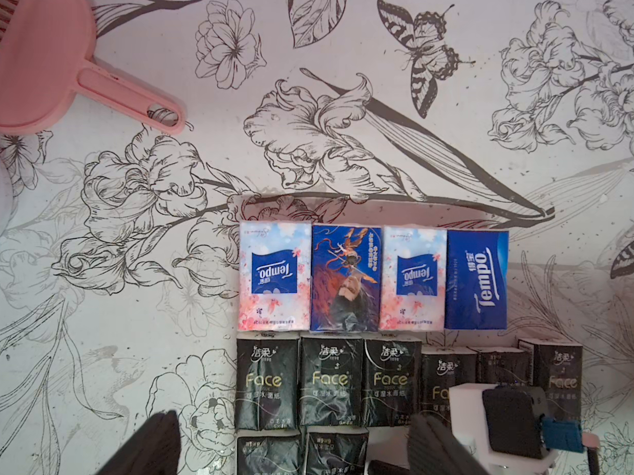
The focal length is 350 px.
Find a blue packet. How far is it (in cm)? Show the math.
Location: (474, 249)
Opposite edges: (475, 329), (478, 231)
Size in the image = √((478 - 475)² + (329 - 231)²) = 98 px
Physical size ≈ 7.1 cm
Depth = focal length × physical size / size in the image = 350 × 7.1 / 98 = 25.4 cm
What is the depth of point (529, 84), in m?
0.302
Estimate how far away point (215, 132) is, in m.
0.269
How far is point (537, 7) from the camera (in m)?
0.303
